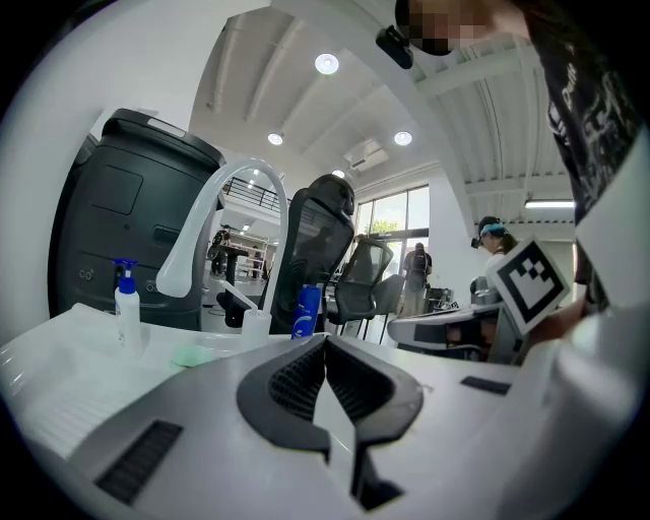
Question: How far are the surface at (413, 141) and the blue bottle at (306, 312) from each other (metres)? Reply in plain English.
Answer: Roughly 5.7 meters in a straight line.

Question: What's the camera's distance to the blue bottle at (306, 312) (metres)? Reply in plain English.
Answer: I'd say 0.3 meters.

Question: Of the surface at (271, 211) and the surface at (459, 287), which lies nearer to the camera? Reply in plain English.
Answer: I'd say the surface at (459, 287).

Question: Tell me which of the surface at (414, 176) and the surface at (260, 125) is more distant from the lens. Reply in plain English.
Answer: The surface at (414, 176) is farther.

